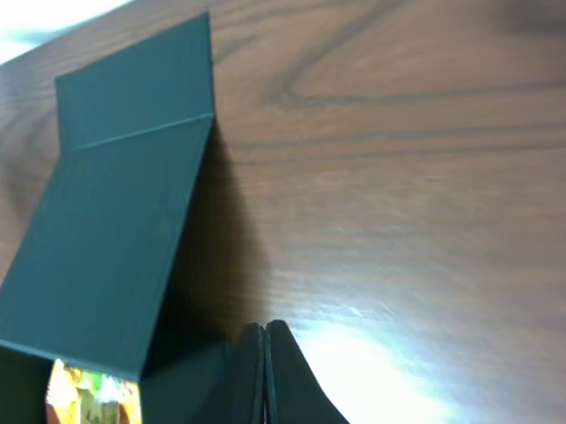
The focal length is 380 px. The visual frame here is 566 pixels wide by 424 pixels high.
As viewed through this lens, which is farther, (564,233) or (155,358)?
(155,358)

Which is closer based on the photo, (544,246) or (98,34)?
(544,246)

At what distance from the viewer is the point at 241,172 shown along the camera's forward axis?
0.27m

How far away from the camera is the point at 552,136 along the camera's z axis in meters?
0.19

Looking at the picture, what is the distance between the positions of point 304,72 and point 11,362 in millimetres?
341

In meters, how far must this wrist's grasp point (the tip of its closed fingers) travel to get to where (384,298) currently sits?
0.15

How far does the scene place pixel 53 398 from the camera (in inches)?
9.81

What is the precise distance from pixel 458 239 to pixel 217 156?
0.17 m

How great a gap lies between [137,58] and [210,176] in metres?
0.13

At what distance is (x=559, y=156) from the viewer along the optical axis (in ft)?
0.61

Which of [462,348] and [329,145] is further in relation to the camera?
[329,145]

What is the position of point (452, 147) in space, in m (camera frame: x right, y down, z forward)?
(0.089, -0.034, 0.207)

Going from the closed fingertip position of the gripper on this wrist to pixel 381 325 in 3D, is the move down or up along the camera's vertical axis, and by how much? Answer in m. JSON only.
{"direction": "down", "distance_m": 0.032}

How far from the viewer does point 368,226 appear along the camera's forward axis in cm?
23.0

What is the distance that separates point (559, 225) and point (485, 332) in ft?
0.21

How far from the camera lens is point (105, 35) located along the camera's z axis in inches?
13.17

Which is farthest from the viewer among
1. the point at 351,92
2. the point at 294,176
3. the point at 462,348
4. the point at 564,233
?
the point at 294,176

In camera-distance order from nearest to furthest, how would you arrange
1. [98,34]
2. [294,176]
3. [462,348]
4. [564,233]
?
[564,233]
[462,348]
[294,176]
[98,34]

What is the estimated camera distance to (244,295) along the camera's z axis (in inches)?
10.77

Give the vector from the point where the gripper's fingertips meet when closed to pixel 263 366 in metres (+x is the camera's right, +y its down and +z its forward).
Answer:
(0.002, -0.006, -0.024)

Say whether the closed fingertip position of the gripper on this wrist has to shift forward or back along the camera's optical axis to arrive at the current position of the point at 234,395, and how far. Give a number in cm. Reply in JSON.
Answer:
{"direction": "back", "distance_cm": 3.5}

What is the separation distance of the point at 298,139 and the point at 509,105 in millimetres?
115

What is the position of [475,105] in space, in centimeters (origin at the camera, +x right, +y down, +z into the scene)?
(9.8, -5.5, 20.1)

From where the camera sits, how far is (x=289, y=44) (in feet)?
0.82

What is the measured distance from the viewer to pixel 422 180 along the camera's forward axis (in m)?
0.21

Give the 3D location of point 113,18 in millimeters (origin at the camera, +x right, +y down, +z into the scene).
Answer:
(-151, -173, 328)

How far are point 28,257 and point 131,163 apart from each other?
5.06 inches
